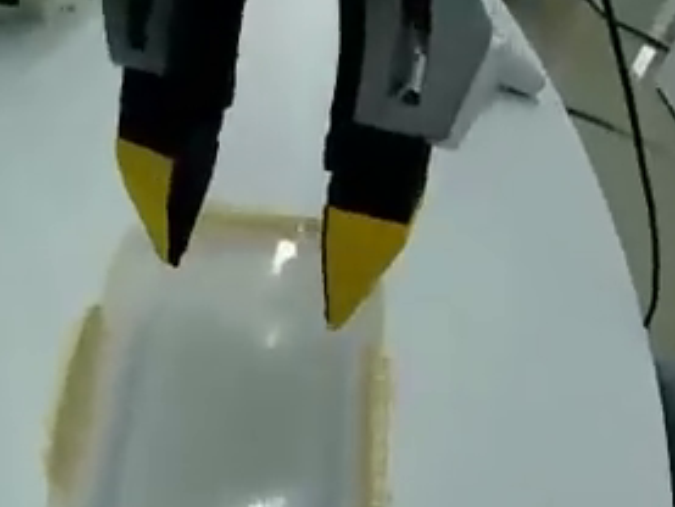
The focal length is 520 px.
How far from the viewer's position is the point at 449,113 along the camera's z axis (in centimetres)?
10.9

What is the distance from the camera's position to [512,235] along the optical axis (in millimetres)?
335

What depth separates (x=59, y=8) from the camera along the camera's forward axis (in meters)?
0.427

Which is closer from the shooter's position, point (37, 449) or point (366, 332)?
point (37, 449)

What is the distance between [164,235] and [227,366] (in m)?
0.107

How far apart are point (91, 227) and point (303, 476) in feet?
0.621

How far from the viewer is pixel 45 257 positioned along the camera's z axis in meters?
0.267

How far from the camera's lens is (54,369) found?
22.8cm

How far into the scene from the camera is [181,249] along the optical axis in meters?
0.169

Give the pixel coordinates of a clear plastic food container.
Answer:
(222, 464)

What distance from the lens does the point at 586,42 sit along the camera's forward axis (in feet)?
8.492

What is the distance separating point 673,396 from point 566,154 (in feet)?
0.698

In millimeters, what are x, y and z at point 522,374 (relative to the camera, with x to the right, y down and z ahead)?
(106, 62, 273)

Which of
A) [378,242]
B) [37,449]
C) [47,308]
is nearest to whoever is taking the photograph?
[378,242]

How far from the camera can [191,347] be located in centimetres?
24.8

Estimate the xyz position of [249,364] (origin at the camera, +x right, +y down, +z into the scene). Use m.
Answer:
(-0.043, 0.054, 0.248)

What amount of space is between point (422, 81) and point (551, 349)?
22.8cm

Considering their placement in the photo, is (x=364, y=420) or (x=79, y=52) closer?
(x=364, y=420)

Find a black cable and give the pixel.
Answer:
(632,103)
